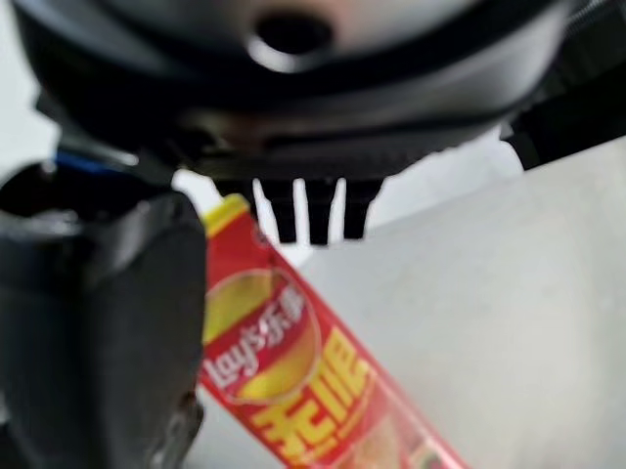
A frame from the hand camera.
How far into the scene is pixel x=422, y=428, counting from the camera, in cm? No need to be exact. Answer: 14
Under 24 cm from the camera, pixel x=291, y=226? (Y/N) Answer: Y
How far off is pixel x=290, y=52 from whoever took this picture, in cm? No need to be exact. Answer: 5
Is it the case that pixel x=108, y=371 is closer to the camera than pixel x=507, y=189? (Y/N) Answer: Y
